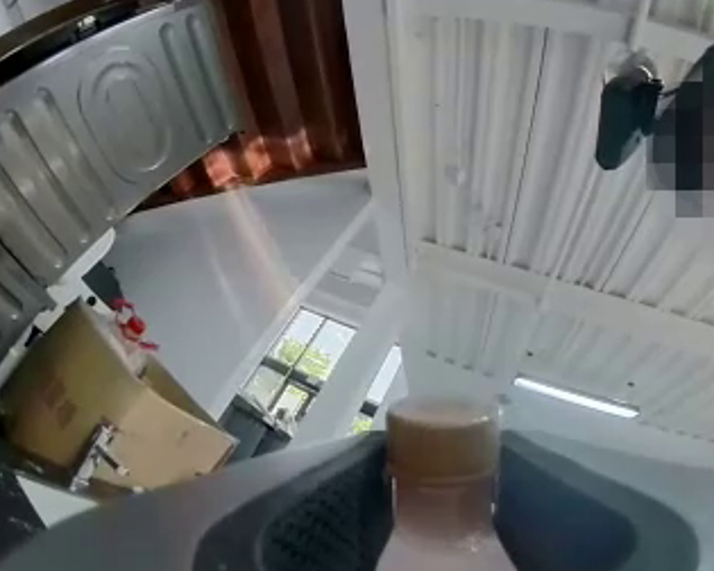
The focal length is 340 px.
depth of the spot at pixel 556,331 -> about 8.3 ft
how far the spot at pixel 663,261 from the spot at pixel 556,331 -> about 3.8 ft
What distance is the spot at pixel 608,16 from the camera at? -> about 2.6 ft
